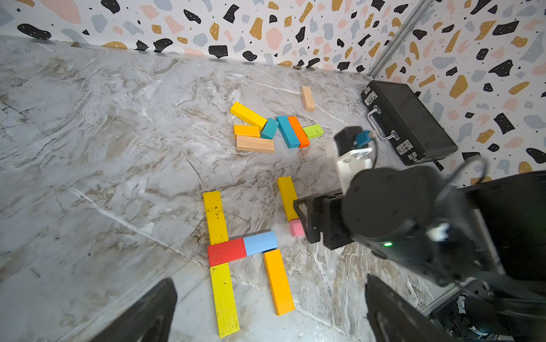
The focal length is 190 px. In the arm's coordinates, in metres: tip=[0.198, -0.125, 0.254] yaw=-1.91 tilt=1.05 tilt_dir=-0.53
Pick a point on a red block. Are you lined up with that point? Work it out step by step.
Red block: pixel (230, 251)
Going straight down, the gripper lands at: (221, 297)
Offset right in the image ≈ 0.008 m
Offset up in the image ≈ 0.062 m
Image right, in the arm's axes = (cos(yaw), sin(yaw)) = (cos(-1.91), sin(-1.91)) = (-0.333, -0.943)
Image up, in the arm's axes = (-sin(yaw), cos(yaw)) = (0.943, -0.333)
Move = offset right · image right + offset up · image up = 0.008 · (-0.333, -0.943) + 0.062 · (0.943, -0.333) = (0.056, -0.028) m
Target = tip + move = (0.198, -0.125) + (0.056, -0.028) = (0.254, -0.153) m
Length of the move = √(0.056² + (-0.028)²) = 0.063 m
Lined up (within 0.02 m)? 0.063 ≥ 0.02, so no
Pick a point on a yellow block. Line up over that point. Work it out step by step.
Yellow block: pixel (283, 302)
Going straight down, the gripper lands at: (221, 297)
Offset right in the image ≈ 0.098 m
Offset up in the image ≈ -0.006 m
Image right, in the arm's axes = (cos(yaw), sin(yaw)) = (cos(-1.91), sin(-1.91)) = (-0.333, -0.943)
Image up, in the arm's axes = (-sin(yaw), cos(yaw)) = (0.943, -0.333)
Move = offset right · image right + offset up · image up = 0.098 · (-0.333, -0.943) + (-0.006) · (0.943, -0.333) = (-0.038, -0.090) m
Target = tip + move = (0.198, -0.125) + (-0.038, -0.090) = (0.160, -0.215) m
Length of the move = √((-0.038)² + (-0.090)²) = 0.098 m
Already lined up (within 0.02 m)? 0.098 ≥ 0.02, so no
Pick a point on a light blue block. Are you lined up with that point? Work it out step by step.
Light blue block: pixel (262, 242)
Going straight down, the gripper lands at: (221, 297)
Offset right in the image ≈ 0.063 m
Offset up in the image ≈ 0.078 m
Image right, in the arm's axes = (cos(yaw), sin(yaw)) = (cos(-1.91), sin(-1.91)) = (-0.333, -0.943)
Image up, in the arm's axes = (-sin(yaw), cos(yaw)) = (0.943, -0.333)
Move = offset right · image right + offset up · image up = 0.063 · (-0.333, -0.943) + 0.078 · (0.943, -0.333) = (0.053, -0.085) m
Target = tip + move = (0.198, -0.125) + (0.053, -0.085) = (0.251, -0.210) m
Length of the move = √(0.053² + (-0.085)²) = 0.100 m
Lined up (within 0.02 m)? 0.100 ≥ 0.02, so no
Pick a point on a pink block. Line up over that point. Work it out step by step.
Pink block: pixel (294, 225)
Going straight down, the gripper lands at: (221, 297)
Offset right in the image ≈ 0.126 m
Offset up in the image ≈ 0.114 m
Image right, in the arm's axes = (cos(yaw), sin(yaw)) = (cos(-1.91), sin(-1.91)) = (-0.333, -0.943)
Image up, in the arm's axes = (-sin(yaw), cos(yaw)) = (0.943, -0.333)
Move = offset right · image right + offset up · image up = 0.126 · (-0.333, -0.943) + 0.114 · (0.943, -0.333) = (0.066, -0.157) m
Target = tip + move = (0.198, -0.125) + (0.066, -0.157) = (0.264, -0.282) m
Length of the move = √(0.066² + (-0.157)²) = 0.170 m
Already lined up (within 0.02 m)? 0.170 ≥ 0.02, so no
